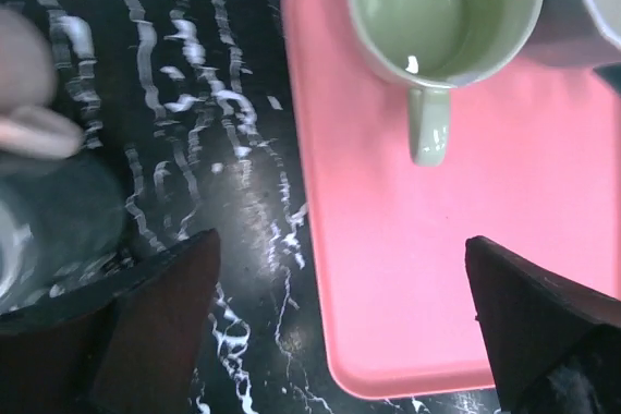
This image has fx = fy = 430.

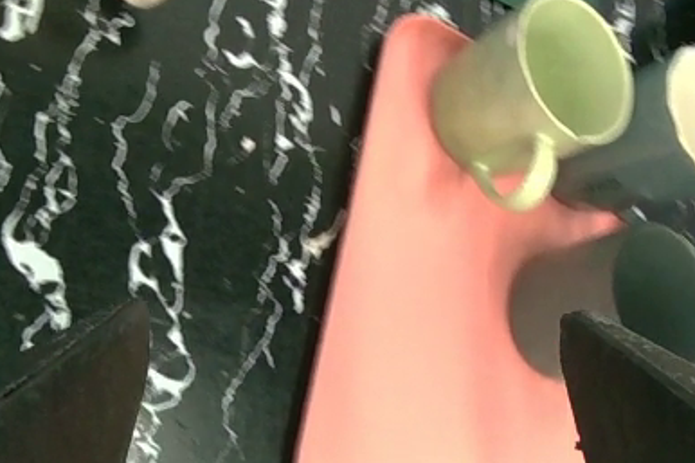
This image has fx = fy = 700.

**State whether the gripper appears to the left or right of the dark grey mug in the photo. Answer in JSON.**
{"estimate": "left"}

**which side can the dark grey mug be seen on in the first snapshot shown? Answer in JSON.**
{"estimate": "right"}

